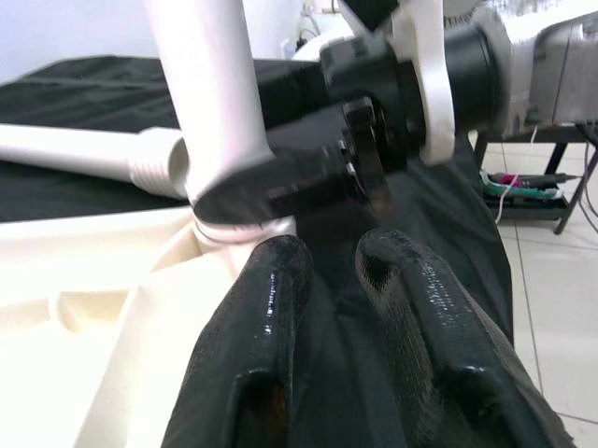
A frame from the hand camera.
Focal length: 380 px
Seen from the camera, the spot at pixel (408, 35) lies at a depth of 134 mm.
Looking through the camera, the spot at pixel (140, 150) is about 261 mm away.
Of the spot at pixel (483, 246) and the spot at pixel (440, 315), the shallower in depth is the spot at pixel (440, 315).
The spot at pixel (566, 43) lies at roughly 136 mm from the camera.
